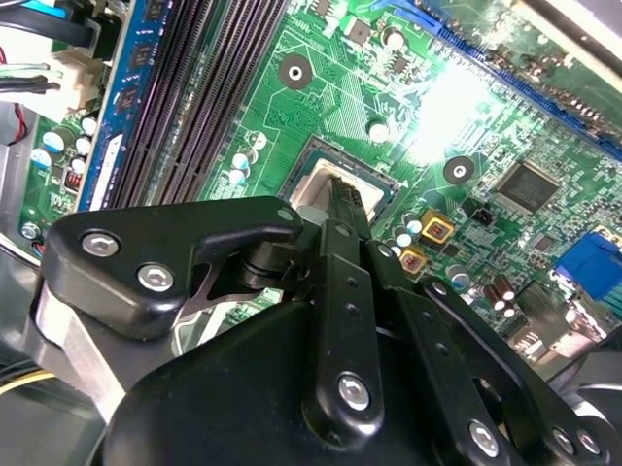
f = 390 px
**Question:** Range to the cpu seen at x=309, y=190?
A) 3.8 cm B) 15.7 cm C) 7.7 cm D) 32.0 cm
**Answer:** B

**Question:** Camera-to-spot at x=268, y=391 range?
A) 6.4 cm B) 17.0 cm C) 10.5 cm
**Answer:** A

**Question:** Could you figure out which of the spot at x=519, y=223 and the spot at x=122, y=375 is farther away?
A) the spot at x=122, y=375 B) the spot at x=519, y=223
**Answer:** B

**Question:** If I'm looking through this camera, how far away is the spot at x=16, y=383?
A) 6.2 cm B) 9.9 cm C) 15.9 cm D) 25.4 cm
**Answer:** C

